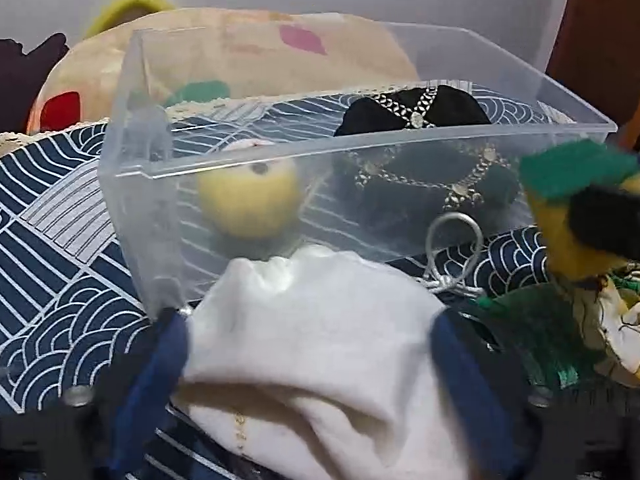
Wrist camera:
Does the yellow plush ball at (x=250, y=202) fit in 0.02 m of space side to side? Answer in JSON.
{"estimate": false}
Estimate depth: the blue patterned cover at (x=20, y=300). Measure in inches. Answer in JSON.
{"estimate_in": 6.1}
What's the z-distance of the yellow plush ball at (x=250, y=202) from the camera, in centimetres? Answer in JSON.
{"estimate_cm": 13.4}
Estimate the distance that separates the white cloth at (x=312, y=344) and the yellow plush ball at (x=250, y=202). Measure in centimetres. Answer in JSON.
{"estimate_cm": 5.4}
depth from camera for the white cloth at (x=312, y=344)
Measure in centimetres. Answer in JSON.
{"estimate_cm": 10.1}
